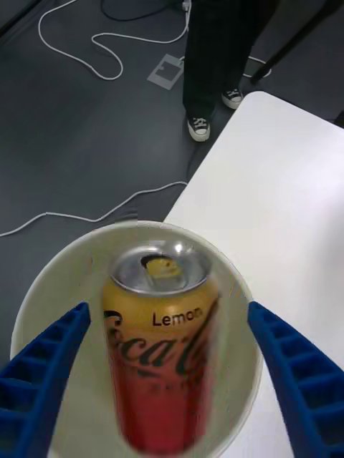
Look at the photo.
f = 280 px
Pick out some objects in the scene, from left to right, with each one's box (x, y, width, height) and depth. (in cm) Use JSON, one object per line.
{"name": "white bowl", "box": [11, 222, 251, 236], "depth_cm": 24.3}
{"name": "black sneaker", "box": [187, 117, 23, 25], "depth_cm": 147.2}
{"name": "black sneaker", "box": [221, 89, 23, 20], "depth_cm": 153.5}

